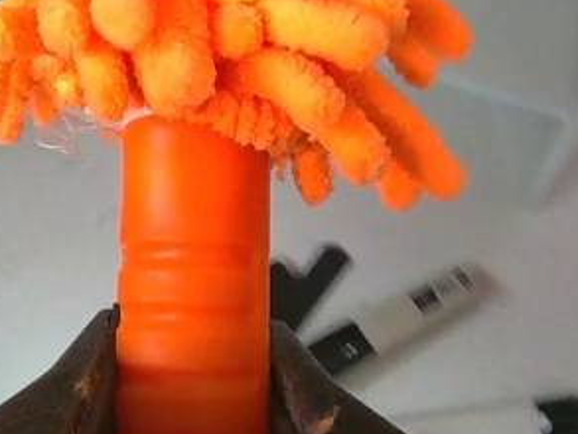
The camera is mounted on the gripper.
What distance separates the surface at column 448, row 287 from the surface at column 117, row 107? A rough figure will do.

Measured point to point, the surface at column 448, row 287 and the surface at column 117, row 107 are 16 in apart.

Find the depth of the surface at column 117, row 107. A rough figure will do.

Measured from the camera, the surface at column 117, row 107 is 4 in away.

Looking at this photo, what's the depth of the surface at column 257, row 194? A rough figure will do.

The camera sees the surface at column 257, row 194 at a depth of 5 in.

The surface at column 324, row 135 — depth? A rough figure will do.

The camera is separated from the surface at column 324, row 135 by 5 in.

the depth at the surface at column 66, row 172? A rough figure will do.

The surface at column 66, row 172 sits 22 in from the camera.

How far does the camera sit from the surface at column 448, row 287? A rough figure will do.

The surface at column 448, row 287 is at a depth of 19 in.

Where along the depth axis is the surface at column 306, row 123, counting from the camera? A rough figure will do.

The distance from the camera to the surface at column 306, row 123 comes out to 4 in.

